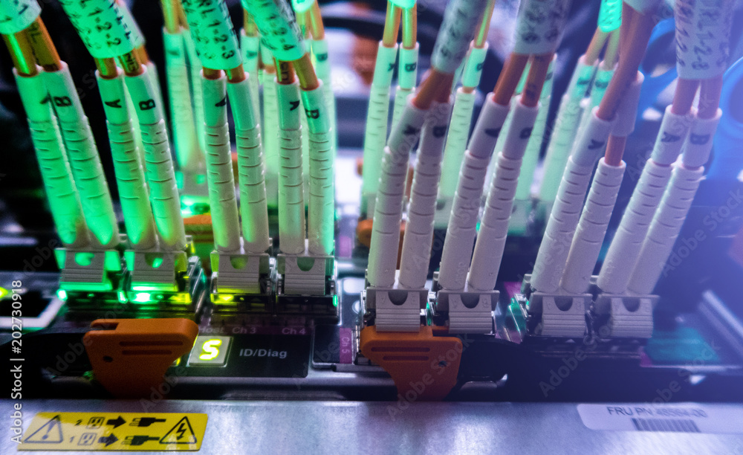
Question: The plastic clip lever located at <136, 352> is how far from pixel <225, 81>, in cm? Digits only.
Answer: 5.4

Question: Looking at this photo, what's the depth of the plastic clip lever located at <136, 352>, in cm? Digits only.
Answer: 12.2

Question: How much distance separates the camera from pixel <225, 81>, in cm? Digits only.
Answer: 11.5

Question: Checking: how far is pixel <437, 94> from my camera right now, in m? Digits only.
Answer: 0.104

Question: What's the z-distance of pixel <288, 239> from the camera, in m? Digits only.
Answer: 0.133

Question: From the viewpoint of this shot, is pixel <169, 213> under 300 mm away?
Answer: yes

